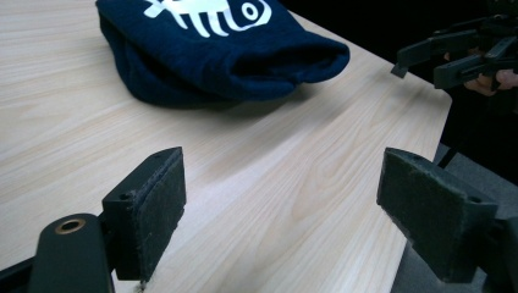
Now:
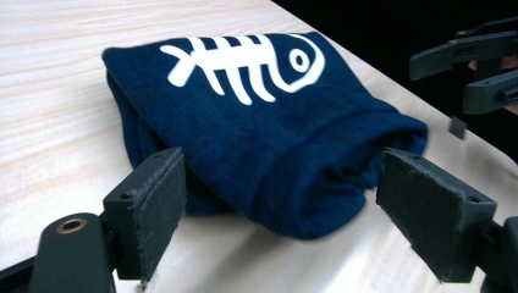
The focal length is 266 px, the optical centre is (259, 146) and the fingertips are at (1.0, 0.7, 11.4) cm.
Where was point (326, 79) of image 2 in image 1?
[271, 24]
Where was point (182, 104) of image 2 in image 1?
[154, 26]
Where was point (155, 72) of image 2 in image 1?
[134, 9]
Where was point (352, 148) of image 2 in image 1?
[278, 50]
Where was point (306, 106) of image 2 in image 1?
[250, 35]
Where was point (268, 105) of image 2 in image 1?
[222, 38]
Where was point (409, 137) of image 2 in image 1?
[335, 56]
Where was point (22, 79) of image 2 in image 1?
[34, 33]
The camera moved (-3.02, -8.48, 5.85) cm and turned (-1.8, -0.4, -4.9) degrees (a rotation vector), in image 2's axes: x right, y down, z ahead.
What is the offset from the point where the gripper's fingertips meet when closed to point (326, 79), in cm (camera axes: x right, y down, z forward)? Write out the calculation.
In image 1: (271, 24)
Lens distortion: small
Without the rotation = (271, 24) rotated by (1.8, 0.4, 4.9) degrees = (284, 15)
Shift in y = 15 − 79 = -64 px
Pixels from centre = 15 − 146 = -131 px
Depth = (focal length × move down − pixels from centre × move ahead) ÷ shift = (266 × (-8.48) − (-131) × 5.85) ÷ (-64) = (-2255.68 − (-766.35)) ÷ (-64) = -1489.33 ÷ (-64) = 23.3 cm
Right of the camera = (x − centre x) × depth ÷ focal length = (326 − 259) × 23.3 ÷ 266 = 5.9 cm
Down from the camera = (y − centre y) × depth ÷ focal length = (79 − 146) × 23.3 ÷ 266 = -5.9 cm
Offset = (right, down, depth) − fingertips = (5.9, -5.9, 23.3) − (1.0, 0.7, 11.4) = (4.9, -6.6, 11.9) cm
Between the fingers? no
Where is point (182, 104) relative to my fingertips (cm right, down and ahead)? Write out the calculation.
In image 1: (154, 26)
Lens distortion: small
Without the rotation = (154, 26) rotated by (1.8, 0.4, 4.9) degrees = (166, 8)
Shift in y = 8 − 104 = -96 px
Pixels from centre = 8 − 146 = -138 px
Depth = (focal length × move down − pixels from centre × move ahead) ÷ shift = (266 × (-8.48) − (-138) × 5.85) ÷ (-96) = (-2255.68 − (-807.3)) ÷ (-96) = -1448.38 ÷ (-96) = 15.1 cm
Right of the camera = (x − centre x) × depth ÷ focal length = (182 − 259) × 15.1 ÷ 266 = -4.4 cm
Down from the camera = (y − centre y) × depth ÷ focal length = (104 − 146) × 15.1 ÷ 266 = -2.4 cm
Offset = (right, down, depth) − fingertips = (-4.4, -2.4, 15.1) − (1.0, 0.7, 11.4) = (-5.4, -3.1, 3.7) cm
Between the fingers? no
